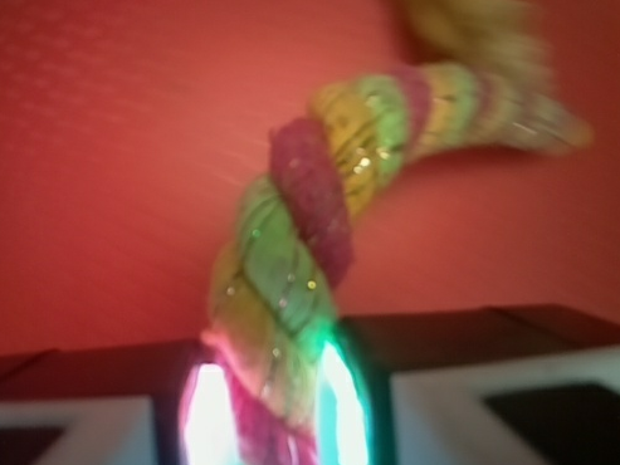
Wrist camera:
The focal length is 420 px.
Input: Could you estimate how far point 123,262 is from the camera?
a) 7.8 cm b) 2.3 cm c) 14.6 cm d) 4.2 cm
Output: c
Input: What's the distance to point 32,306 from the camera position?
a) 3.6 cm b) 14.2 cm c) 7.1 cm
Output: b
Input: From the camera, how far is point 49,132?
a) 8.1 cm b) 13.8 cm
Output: b
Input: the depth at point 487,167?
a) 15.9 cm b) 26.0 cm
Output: a
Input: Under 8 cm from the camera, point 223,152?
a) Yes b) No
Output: b
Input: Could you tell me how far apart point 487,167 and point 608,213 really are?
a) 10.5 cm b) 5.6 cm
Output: b
